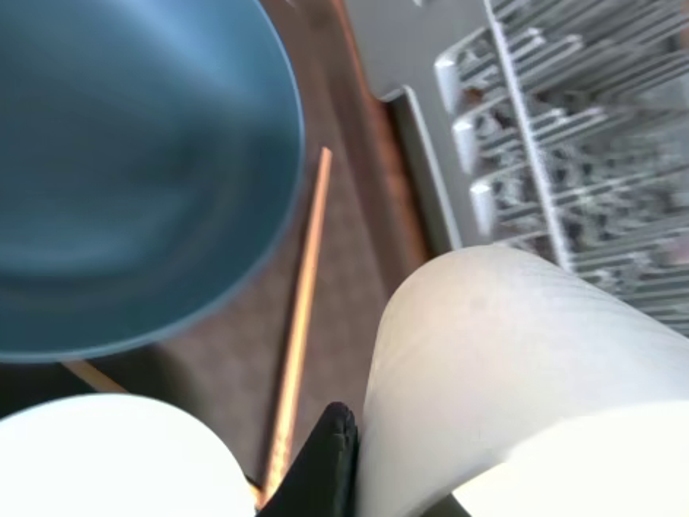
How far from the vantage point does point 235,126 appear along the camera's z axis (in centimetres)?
24.3

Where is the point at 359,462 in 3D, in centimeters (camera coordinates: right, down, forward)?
(0.2, 3.2, 7.4)

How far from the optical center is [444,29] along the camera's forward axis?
10.93 inches

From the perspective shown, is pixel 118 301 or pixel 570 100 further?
pixel 570 100

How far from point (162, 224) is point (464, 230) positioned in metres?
0.175

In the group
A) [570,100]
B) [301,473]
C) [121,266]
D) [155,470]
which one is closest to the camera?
[301,473]

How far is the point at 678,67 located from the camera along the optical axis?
533mm

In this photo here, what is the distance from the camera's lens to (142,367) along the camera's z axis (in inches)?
8.52

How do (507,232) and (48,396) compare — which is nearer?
(48,396)

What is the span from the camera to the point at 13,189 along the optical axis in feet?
0.656

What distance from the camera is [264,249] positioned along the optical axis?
0.205m

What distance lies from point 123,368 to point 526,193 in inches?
8.76

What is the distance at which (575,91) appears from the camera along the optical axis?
1.599ft

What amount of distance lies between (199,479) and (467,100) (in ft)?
0.795

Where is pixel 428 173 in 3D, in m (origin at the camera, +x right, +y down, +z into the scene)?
(0.055, -0.056, 0.309)

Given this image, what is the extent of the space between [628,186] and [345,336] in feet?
1.326

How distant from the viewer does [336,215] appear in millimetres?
292

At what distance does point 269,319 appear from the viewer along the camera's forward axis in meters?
0.256

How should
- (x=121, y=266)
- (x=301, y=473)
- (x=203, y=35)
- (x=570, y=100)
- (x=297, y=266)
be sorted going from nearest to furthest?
(x=301, y=473) < (x=121, y=266) < (x=203, y=35) < (x=297, y=266) < (x=570, y=100)

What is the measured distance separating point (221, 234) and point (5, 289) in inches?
3.38

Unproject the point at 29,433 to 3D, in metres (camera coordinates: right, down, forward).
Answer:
(-0.100, 0.056, 0.152)

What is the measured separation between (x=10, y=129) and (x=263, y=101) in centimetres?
10.9

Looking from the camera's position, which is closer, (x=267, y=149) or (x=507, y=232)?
(x=267, y=149)
